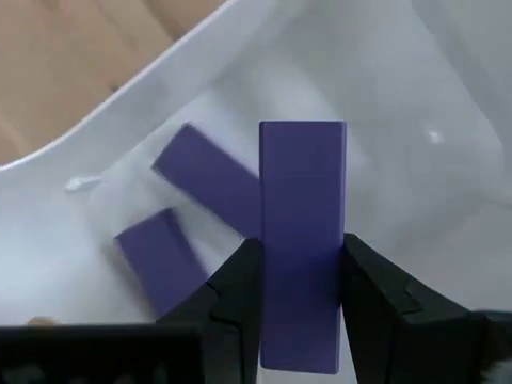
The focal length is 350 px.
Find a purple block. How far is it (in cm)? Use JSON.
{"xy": [302, 144], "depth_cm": 9.0}
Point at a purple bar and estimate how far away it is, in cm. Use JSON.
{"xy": [153, 241], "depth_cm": 14.6}
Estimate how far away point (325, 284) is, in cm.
9.1
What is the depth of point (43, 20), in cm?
14.8
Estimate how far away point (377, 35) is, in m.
0.15
